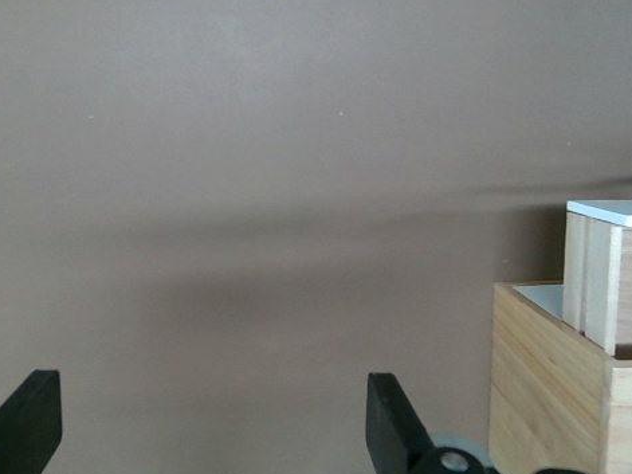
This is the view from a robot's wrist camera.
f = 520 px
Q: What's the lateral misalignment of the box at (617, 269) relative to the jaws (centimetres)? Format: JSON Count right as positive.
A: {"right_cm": 30.6}
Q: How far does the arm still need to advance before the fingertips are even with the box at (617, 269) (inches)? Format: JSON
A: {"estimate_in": 9.8}
